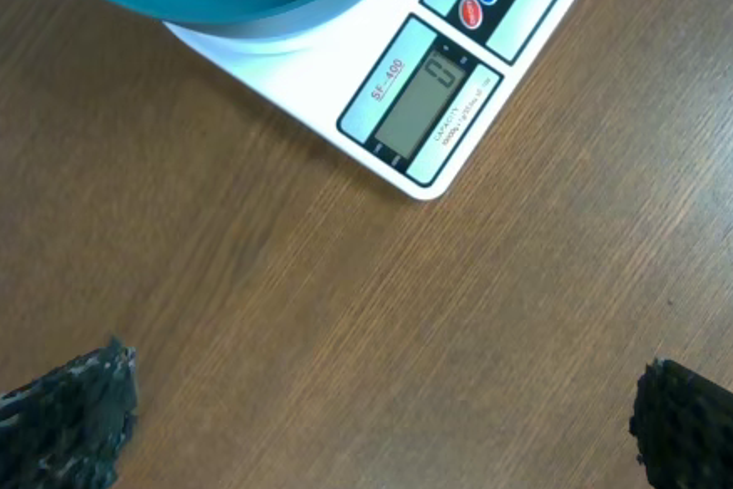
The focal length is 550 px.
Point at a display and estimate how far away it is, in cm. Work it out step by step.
Pixel: (420, 102)
Endpoints: (391, 147), (449, 61)
Apparent size = √((449 − 391)² + (147 − 61)²) = 104 px
Real size ≈ 5.1 cm
Depth = focal length × real size / apparent size = 550 × 5.1 / 104 = 27.0 cm
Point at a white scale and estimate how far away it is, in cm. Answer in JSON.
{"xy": [395, 77], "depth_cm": 26.6}
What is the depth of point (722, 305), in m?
0.266
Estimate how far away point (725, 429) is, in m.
0.075
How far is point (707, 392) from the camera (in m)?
0.081
